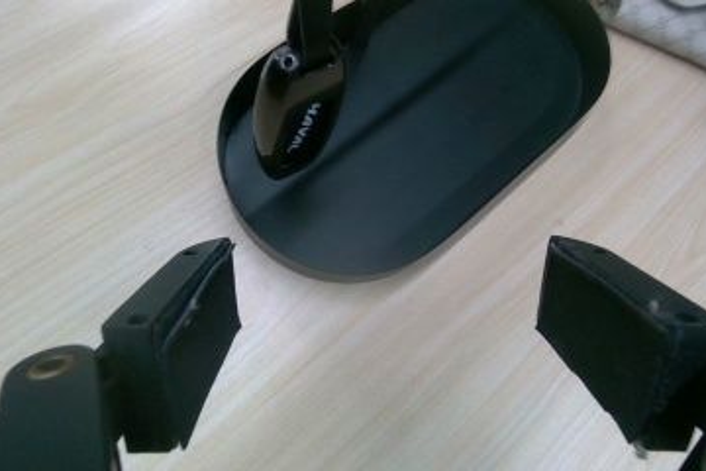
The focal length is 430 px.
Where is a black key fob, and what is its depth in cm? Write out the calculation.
Pixel: (295, 122)
Edge pixels: (259, 79), (343, 100)
Size in pixels = sqrt((343 - 259)^2 + (100 - 79)^2) = 87 px
Physical size ≈ 4.0 cm
Depth = focal length * physical size / size in pixels = 430 * 4.0 / 87 = 19.8 cm
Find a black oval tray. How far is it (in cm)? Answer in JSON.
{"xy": [442, 146], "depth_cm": 28.7}
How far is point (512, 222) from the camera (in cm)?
28.0
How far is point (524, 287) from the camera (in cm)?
26.9
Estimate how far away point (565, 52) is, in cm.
32.7
